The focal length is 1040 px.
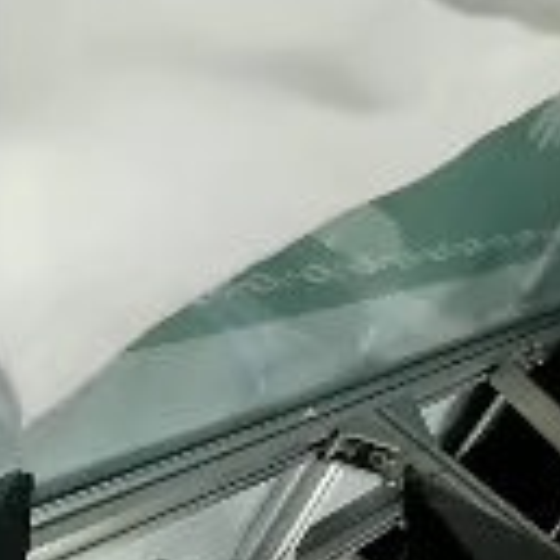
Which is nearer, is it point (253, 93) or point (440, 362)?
point (253, 93)

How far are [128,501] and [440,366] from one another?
0.228 meters

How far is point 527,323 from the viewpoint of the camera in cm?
63.2

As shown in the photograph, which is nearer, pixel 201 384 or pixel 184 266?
pixel 184 266

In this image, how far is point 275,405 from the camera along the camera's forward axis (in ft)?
1.343

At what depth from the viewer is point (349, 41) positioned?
0.287 metres

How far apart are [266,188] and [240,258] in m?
0.023

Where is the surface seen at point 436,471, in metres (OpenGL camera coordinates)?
(0.068, -0.083, -0.453)

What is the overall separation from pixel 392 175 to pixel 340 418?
13.1 centimetres

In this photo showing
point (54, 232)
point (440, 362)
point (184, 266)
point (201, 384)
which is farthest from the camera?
point (440, 362)

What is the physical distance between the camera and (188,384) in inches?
13.37

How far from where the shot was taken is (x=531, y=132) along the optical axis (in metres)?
0.441

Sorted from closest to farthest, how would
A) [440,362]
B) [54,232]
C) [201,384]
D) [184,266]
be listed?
[54,232] → [184,266] → [201,384] → [440,362]

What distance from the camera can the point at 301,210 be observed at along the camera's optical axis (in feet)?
1.055

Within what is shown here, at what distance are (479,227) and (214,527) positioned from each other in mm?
175

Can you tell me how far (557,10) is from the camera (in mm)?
384

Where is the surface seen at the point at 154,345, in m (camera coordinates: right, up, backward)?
(-0.037, -0.019, -0.307)

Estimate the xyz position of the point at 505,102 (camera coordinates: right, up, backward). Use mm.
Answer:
(84, 66, -397)

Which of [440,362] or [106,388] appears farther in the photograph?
[440,362]

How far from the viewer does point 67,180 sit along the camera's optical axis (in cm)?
22.8

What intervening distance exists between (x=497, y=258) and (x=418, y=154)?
159 millimetres

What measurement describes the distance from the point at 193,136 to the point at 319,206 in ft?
0.266

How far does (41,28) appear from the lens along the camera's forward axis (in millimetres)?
197
